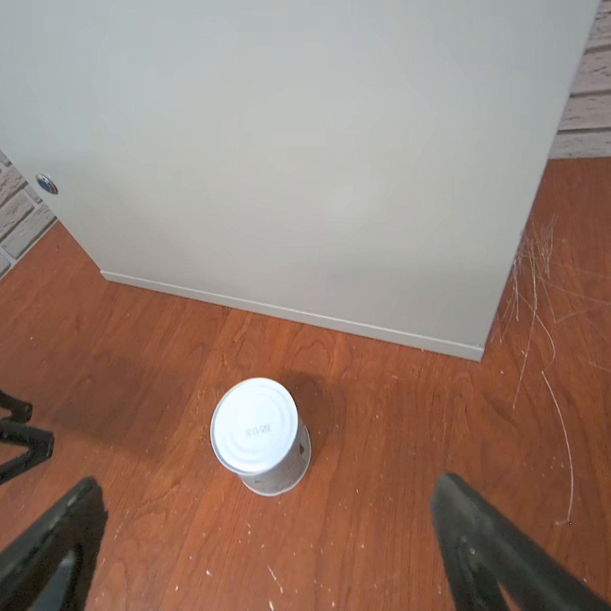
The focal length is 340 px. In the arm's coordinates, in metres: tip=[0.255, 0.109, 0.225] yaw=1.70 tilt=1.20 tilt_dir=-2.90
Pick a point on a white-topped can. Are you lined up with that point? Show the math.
White-topped can: at (261, 440)
Going straight down, the gripper lands at: (347, 569)
Error right in the picture ≈ -0.050 m
Error up in the picture ≈ 0.075 m
Picture right, in the arm's axes = (cos(yaw), sin(yaw)) = (cos(1.70), sin(1.70)) = (-0.129, 0.992)
Picture up, in the arm's axes = (-sin(yaw), cos(yaw)) = (-0.992, -0.129)
Move = error right * picture right + error up * picture up = -0.050 * (-0.129, 0.992) + 0.075 * (-0.992, -0.129) = (-0.068, -0.059) m
Goal = tip + move = (0.255, 0.109) + (-0.068, -0.059) = (0.187, 0.050) m
Distance to move = sqrt((-0.068)^2 + (-0.059)^2) = 0.090 m
Lined up (within 0.02 m)? 0.090 >= 0.02, so no
